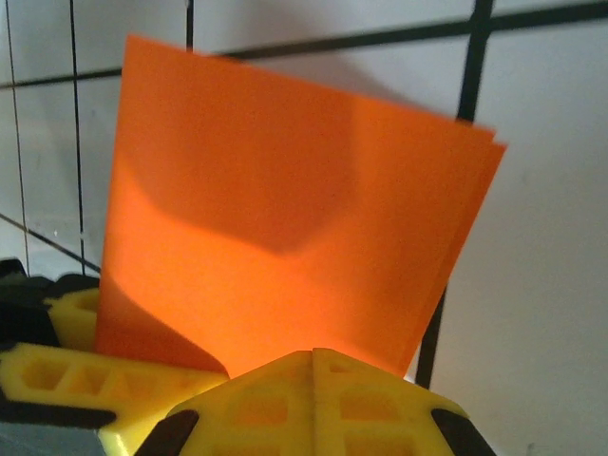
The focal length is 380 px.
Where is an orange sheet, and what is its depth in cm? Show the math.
Location: (290, 214)
Endpoints: (110, 192), (448, 273)
Size in the image = √((448 − 110)² + (273 − 192)²) = 348 px
Actual size ≈ 8.9 cm
Distance = focal length × actual size ÷ size in the image = 380 × 8.9 ÷ 348 = 9.7 cm
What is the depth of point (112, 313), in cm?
10.8
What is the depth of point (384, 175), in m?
0.089
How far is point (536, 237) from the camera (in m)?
0.075
